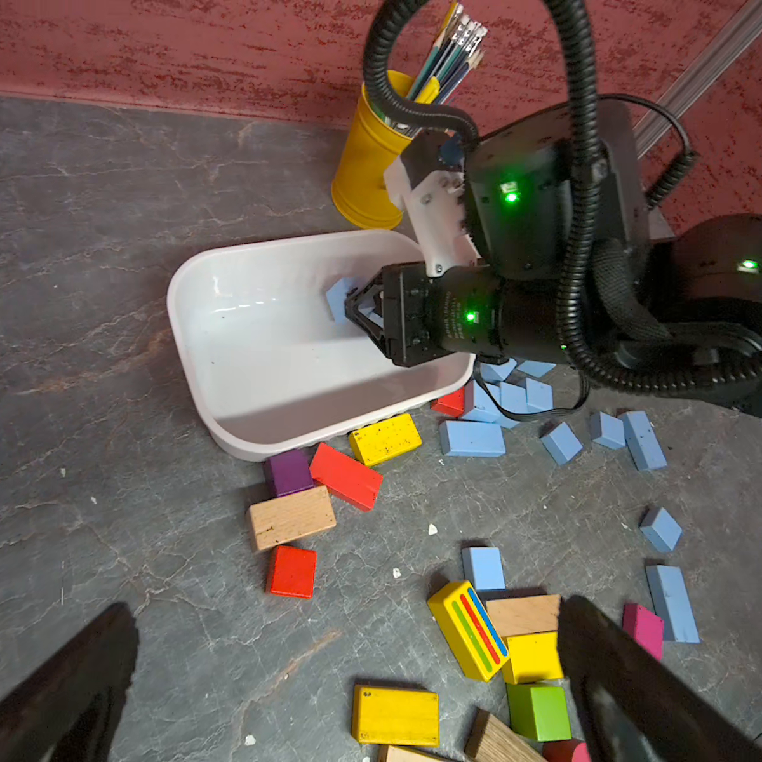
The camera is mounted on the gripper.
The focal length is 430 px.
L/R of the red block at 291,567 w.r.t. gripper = left
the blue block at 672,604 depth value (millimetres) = 394
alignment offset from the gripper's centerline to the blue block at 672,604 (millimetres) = 300 right / 265 down
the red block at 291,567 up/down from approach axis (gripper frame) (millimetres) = 155 down
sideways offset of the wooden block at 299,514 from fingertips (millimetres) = 35 left
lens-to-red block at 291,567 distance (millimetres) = 296
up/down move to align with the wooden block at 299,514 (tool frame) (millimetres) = 136 down
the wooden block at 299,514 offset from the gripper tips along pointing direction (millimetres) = 174
